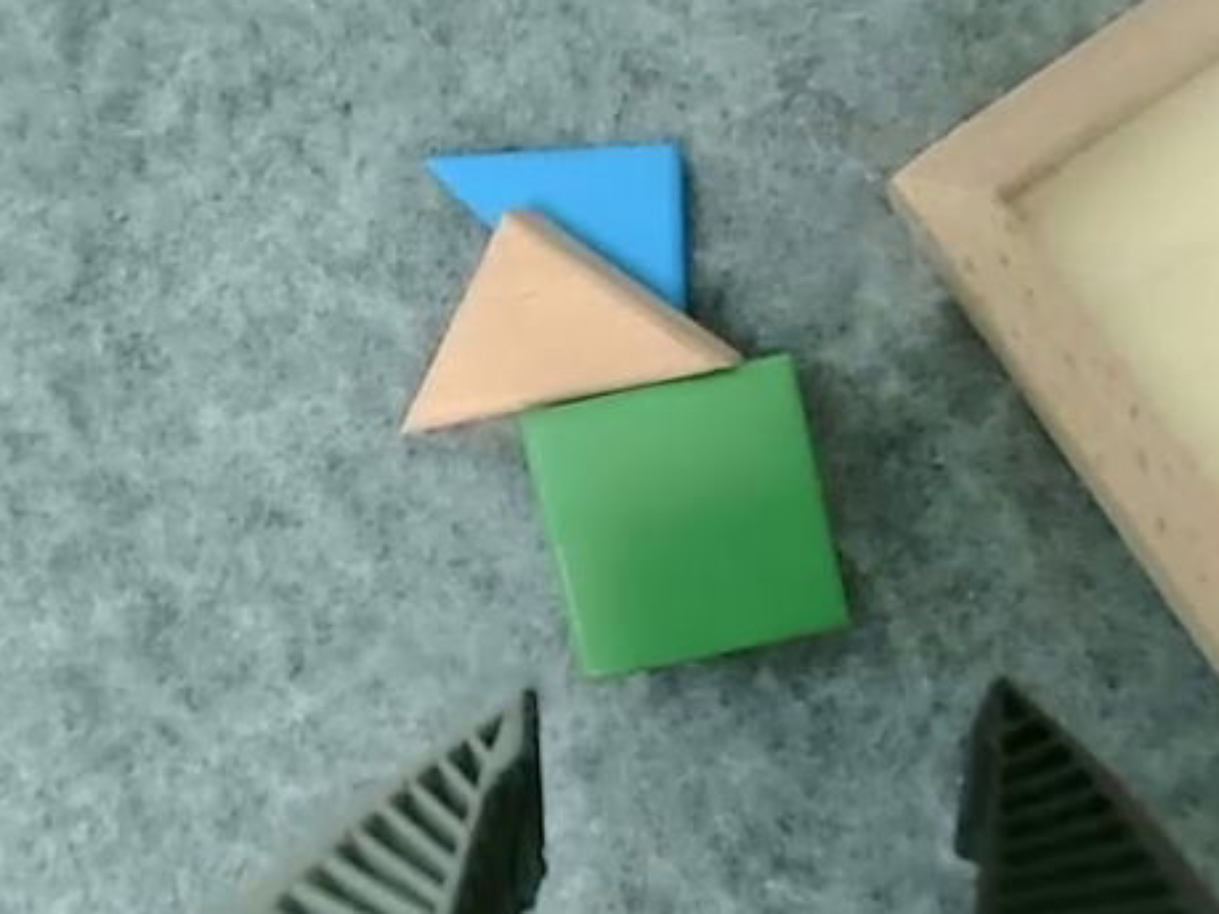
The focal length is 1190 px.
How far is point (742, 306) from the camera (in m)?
0.15
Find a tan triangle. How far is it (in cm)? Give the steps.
Position in the image: (551, 325)
Opposite edges: (535, 216), (572, 395)
Span in pixels = √((572 − 535)² + (395 − 216)²) = 183 px
Physical span ≈ 2.1 cm
Distance = focal length × physical span / span in pixels = 1190 × 2.1 / 183 = 13.7 cm
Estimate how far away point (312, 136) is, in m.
0.16
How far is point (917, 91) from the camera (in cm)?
14.5
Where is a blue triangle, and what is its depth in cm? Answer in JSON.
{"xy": [614, 195], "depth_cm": 14.3}
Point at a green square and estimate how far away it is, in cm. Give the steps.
Position in the image: (675, 487)
Opposite edges: (655, 386), (715, 653)
Span in pixels = √((715 − 655)² + (653 − 386)²) = 274 px
Physical span ≈ 3.1 cm
Distance = focal length × physical span / span in pixels = 1190 × 3.1 / 274 = 13.5 cm
